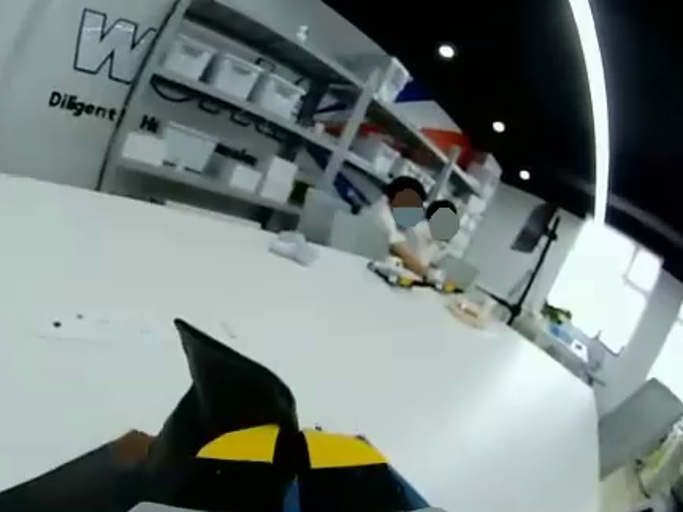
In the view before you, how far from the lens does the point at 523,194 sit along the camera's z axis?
5.23m

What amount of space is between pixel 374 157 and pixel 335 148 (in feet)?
1.94

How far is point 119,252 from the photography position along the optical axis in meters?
0.47

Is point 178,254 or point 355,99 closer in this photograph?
point 178,254

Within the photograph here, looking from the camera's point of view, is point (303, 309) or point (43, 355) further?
point (303, 309)

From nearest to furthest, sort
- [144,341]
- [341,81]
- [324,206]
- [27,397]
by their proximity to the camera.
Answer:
[27,397] < [144,341] < [324,206] < [341,81]

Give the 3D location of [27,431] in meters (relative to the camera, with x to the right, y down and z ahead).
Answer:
(-0.218, 0.123, 0.133)

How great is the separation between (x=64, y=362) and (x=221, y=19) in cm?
231.3

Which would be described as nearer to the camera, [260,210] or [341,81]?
[341,81]

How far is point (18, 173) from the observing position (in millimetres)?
1417

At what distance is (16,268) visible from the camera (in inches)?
10.75

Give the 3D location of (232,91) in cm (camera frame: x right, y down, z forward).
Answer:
(-63.5, -102.3, 181.1)

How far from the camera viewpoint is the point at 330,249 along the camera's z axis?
129.9 centimetres

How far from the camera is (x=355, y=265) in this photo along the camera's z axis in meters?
1.24

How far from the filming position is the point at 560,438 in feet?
1.83

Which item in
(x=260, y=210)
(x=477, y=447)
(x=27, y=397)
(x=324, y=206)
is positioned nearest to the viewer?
(x=27, y=397)

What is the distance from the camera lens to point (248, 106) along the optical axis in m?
1.86

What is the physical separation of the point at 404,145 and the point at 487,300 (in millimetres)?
2430

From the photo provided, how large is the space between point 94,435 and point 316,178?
10.179ft

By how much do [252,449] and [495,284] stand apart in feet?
18.13

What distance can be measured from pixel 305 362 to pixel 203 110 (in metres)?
2.40

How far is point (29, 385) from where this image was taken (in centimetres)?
16.7

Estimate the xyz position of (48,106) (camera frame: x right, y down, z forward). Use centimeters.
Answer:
(-187.0, -105.1, 142.0)
